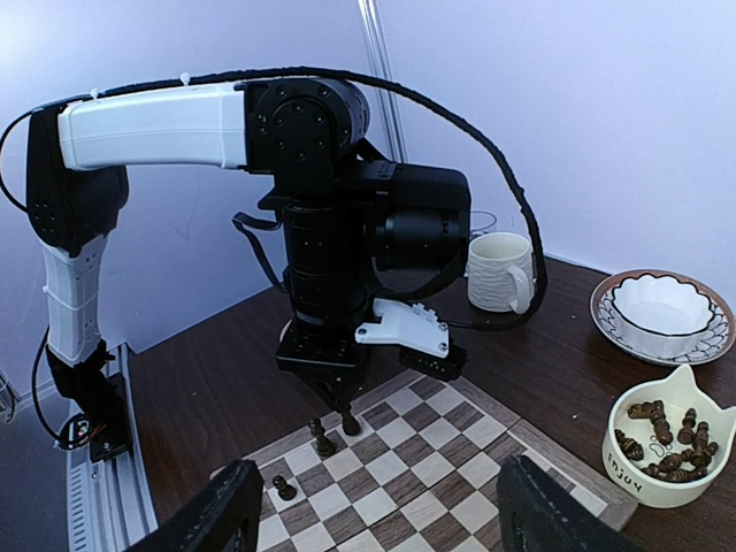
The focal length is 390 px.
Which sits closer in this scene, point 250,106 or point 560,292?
point 250,106

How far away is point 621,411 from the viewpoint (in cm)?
30.9

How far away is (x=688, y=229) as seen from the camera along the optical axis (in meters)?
0.437

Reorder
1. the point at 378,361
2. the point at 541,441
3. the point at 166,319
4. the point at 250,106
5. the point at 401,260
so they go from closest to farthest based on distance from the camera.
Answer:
the point at 250,106, the point at 401,260, the point at 541,441, the point at 378,361, the point at 166,319

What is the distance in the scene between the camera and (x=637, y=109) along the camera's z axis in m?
0.435

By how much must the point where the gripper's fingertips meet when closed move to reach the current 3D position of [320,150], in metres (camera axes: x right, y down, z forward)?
(-0.031, -0.122, 0.113)

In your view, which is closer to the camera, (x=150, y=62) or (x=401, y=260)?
(x=401, y=260)

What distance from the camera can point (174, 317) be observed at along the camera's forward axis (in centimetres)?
71.7

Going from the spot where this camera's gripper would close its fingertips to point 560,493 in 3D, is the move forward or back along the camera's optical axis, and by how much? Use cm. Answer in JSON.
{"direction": "back", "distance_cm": 2.3}

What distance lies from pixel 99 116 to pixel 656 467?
20.88 inches

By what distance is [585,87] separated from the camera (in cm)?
48.8

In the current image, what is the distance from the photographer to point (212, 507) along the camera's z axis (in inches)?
2.61

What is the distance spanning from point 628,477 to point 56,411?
0.805 metres

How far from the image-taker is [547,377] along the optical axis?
0.409m

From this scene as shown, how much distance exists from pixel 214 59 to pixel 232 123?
56.0cm

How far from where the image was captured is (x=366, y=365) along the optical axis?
0.940 feet

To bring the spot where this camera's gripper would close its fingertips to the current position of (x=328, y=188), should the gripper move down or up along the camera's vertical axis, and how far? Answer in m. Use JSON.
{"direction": "up", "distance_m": 0.103}

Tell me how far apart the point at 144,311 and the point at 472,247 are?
2.026 feet

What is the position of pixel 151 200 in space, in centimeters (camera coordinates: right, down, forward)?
(-41.0, -13.3, 63.3)

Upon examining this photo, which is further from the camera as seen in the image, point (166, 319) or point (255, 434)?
point (166, 319)

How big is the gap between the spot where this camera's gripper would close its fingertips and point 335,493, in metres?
0.262

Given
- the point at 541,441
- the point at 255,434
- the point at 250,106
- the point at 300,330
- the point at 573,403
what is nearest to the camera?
the point at 250,106

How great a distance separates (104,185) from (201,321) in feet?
1.427

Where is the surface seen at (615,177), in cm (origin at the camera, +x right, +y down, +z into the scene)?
(37.3, -14.7, 51.1)

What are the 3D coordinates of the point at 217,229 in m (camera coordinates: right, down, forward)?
(-0.307, -0.086, 0.727)

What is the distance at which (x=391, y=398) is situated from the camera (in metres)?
0.404

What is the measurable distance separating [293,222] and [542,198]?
545 millimetres
